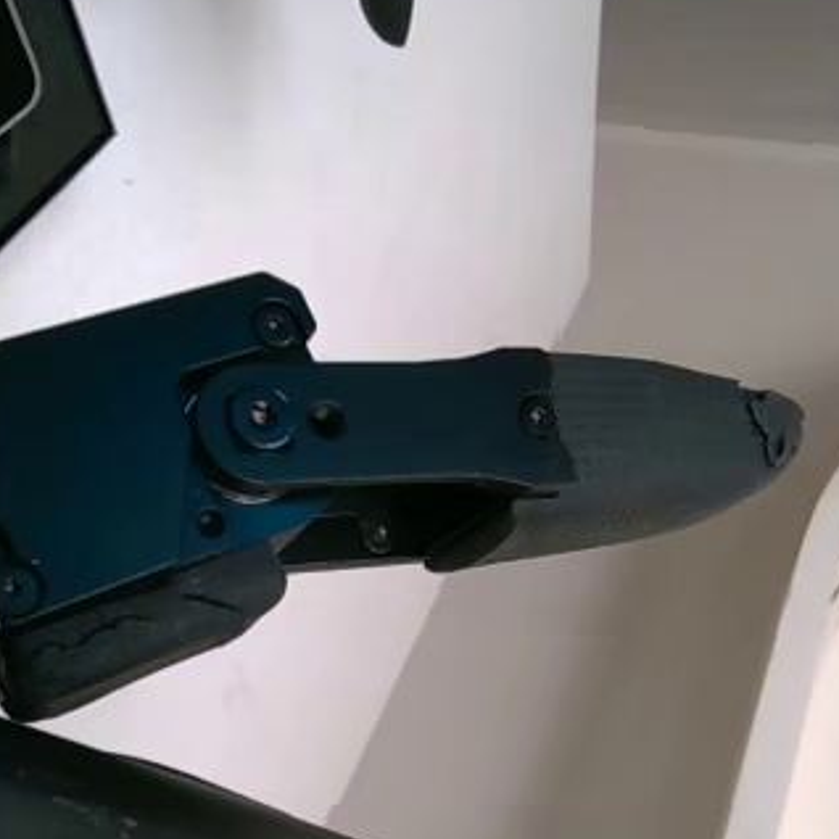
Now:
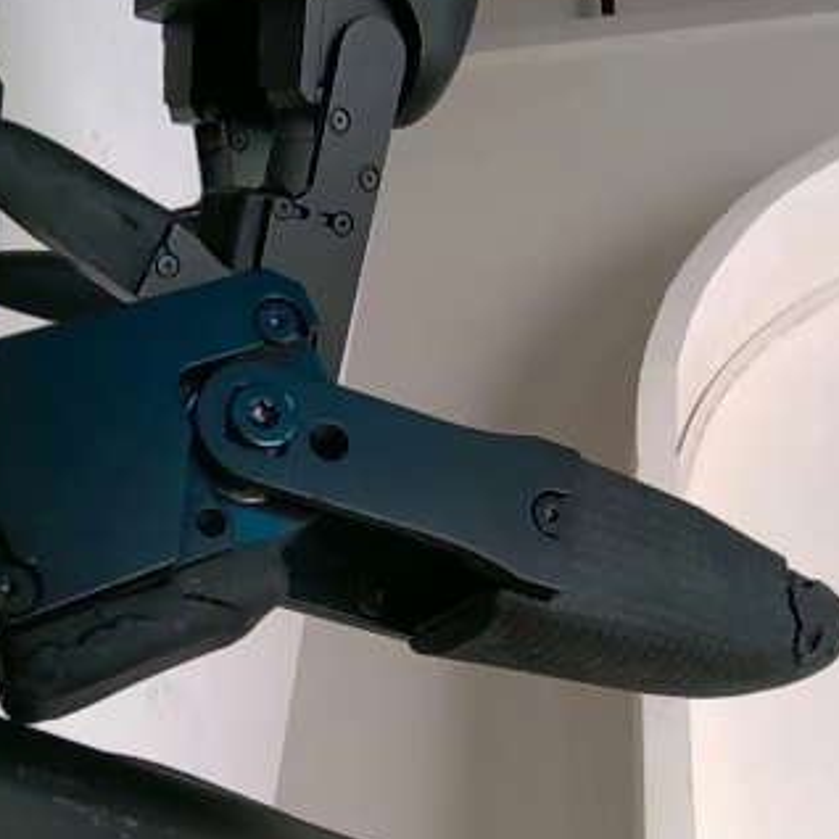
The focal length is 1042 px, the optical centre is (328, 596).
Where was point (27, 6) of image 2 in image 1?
[288, 20]
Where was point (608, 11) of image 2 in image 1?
out of view
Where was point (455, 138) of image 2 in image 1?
[695, 219]
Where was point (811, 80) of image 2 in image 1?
out of view
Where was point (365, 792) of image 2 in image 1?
out of view
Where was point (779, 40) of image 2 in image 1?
out of view
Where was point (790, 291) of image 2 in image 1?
out of view
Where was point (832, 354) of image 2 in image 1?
out of view
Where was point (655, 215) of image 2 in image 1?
out of view
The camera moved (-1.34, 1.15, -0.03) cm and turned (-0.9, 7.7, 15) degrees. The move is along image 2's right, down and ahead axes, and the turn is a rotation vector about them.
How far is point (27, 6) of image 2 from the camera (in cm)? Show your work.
Same point in image 1: (288, 20)
Lens distortion: small
Without the rotation = (288, 20) rotated by (0.9, -7.7, -15) degrees = (-9, 34)
Shift in x = -9 - 27 = -36 px
Pixels from centre = -9 - 328 = -337 px
Depth = (focal length * move right - pixels from centre * move ahead) / shift = (1042 * (-1.34) - (-337) * (-0.03)) / (-36) = (-1396.28 - 10.11) / (-36) = -1406.39 / (-36) = 39.1 cm
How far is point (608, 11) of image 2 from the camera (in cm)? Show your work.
Same point in image 1: out of view, so can't triangulate
Depth ≈ 97.2 cm
